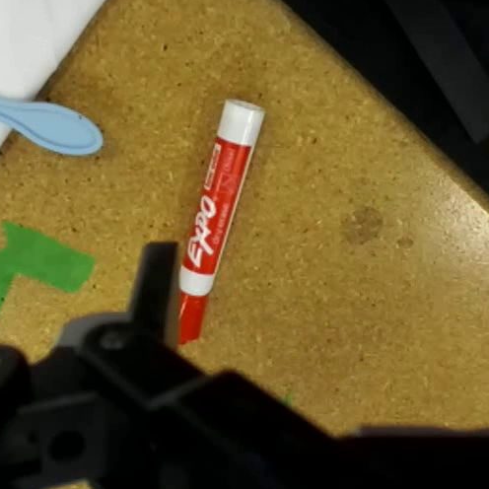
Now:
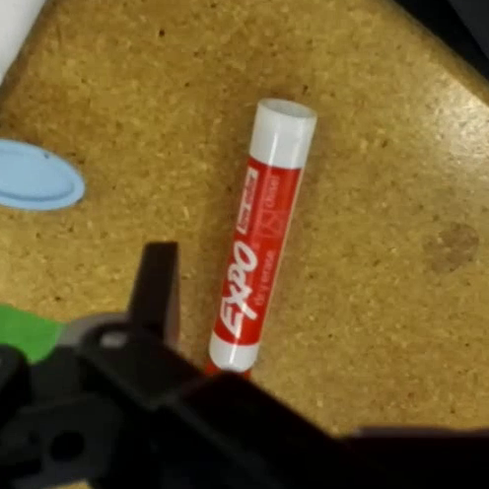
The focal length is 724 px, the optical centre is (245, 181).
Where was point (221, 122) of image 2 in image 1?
[200, 113]
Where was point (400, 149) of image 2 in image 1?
[326, 146]
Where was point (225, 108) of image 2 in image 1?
[204, 104]
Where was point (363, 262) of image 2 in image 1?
[296, 229]
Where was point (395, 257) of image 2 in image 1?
[320, 228]
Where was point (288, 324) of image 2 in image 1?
[238, 271]
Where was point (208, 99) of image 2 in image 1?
[193, 95]
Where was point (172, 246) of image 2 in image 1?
on the gripper
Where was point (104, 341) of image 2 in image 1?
on the gripper
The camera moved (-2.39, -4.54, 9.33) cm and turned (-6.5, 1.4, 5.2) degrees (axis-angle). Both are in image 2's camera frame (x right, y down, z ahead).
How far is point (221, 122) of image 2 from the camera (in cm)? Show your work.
Same point in image 1: (200, 113)
Lens distortion: small
Without the rotation = (200, 113) rotated by (6.5, -1.4, -5.2) degrees = (171, 34)
Parallax in y = 34 - 122 = -88 px
Pixels from centre = 34 - 181 = -147 px
Depth = (focal length * move down - pixels from centre * move ahead) / parallax = (724 * (-4.54) - (-147) * 9.33) / (-88) = (-3286.96 - (-1371.51)) / (-88) = -1915.45 / (-88) = 21.8 cm
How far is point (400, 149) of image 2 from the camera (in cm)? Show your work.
Same point in image 1: (326, 146)
Lens distortion: small
Without the rotation = (326, 146) rotated by (6.5, -1.4, -5.2) degrees = (302, 57)
Parallax in x = 302 - 400 = -98 px
Pixels from centre = 302 - 245 = 57 px
Depth = (focal length * move right - pixels from centre * move ahead) / parallax = (724 * (-2.39) - 57 * 9.33) / (-98) = (-1730.36 - 531.81) / (-98) = -2262.17 / (-98) = 23.1 cm
